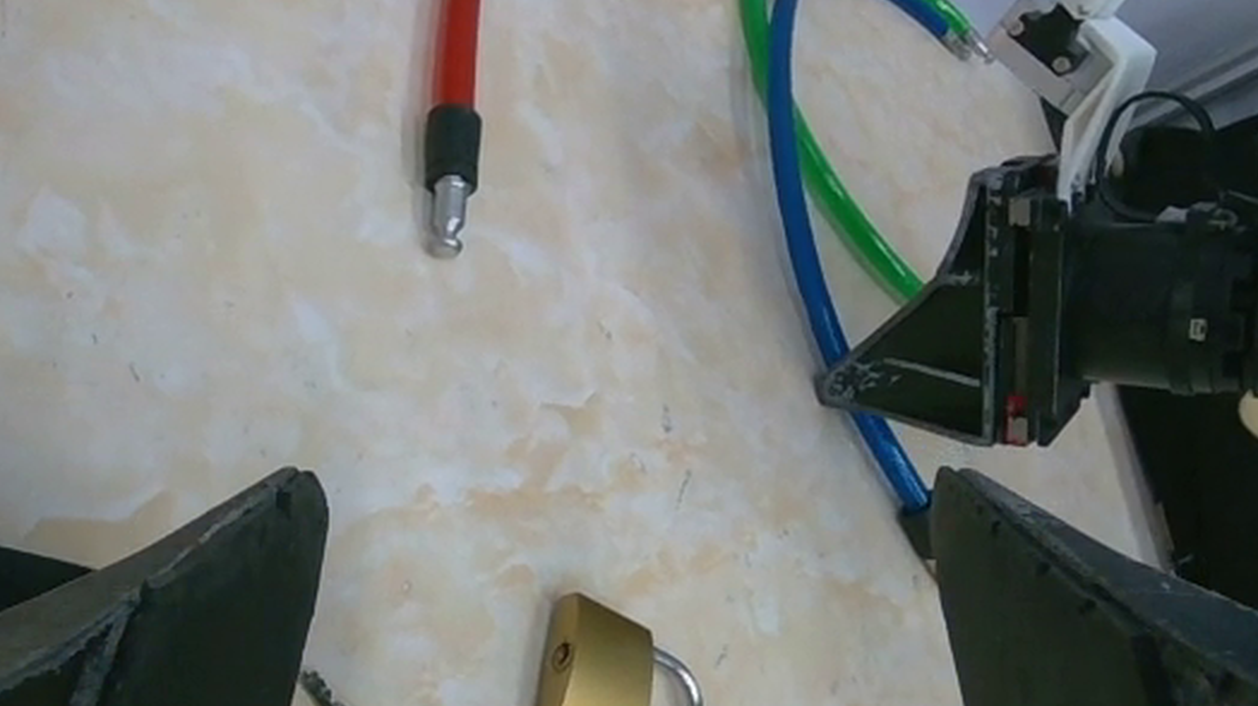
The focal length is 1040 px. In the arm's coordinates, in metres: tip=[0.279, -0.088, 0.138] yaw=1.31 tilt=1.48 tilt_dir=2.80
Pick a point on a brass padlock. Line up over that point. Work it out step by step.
Brass padlock: at (598, 659)
Where the gripper would land: (238, 675)
Offset right in the picture ≈ 0.096 m
Offset up in the picture ≈ 0.021 m
Picture right, in the arm's axes = (cos(yaw), sin(yaw)) = (cos(1.31), sin(1.31)) = (0.258, 0.966)
Picture up, in the arm's axes = (-sin(yaw), cos(yaw)) = (-0.966, 0.258)
Move = offset right × picture right + offset up × picture up = 0.096 × (0.258, 0.966) + 0.021 × (-0.966, 0.258) = (0.004, 0.098) m
New position = tip + move = (0.279, -0.088) + (0.004, 0.098) = (0.283, 0.010) m
Length of the move = √(0.004² + 0.098²) = 0.098 m
Lined up before moving (within 0.02 m)? 0.098 ≥ 0.02, so no
